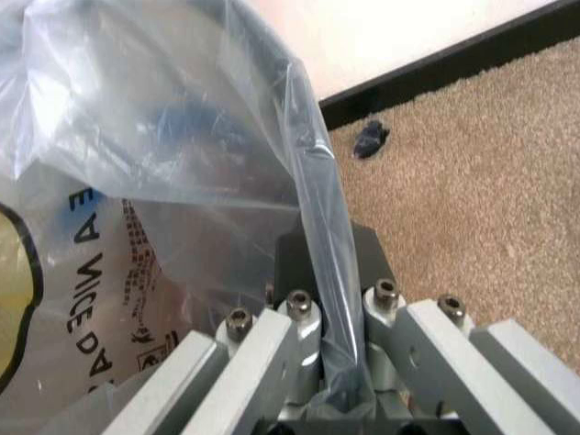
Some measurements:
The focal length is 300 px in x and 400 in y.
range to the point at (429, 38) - 41.0 cm
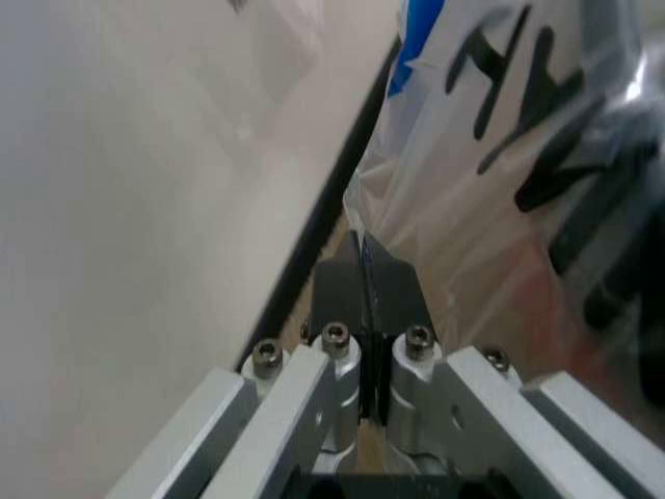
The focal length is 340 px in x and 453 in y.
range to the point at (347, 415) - 9.1 cm
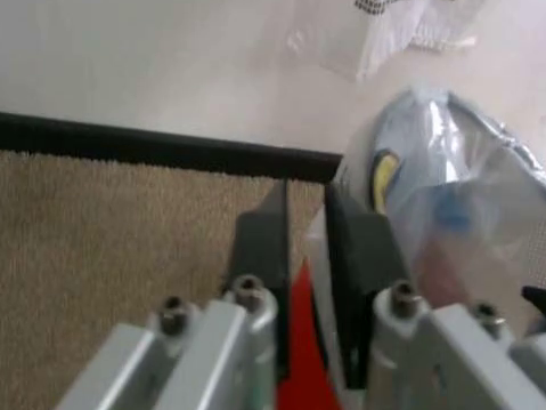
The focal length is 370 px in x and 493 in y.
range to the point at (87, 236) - 48.7 cm
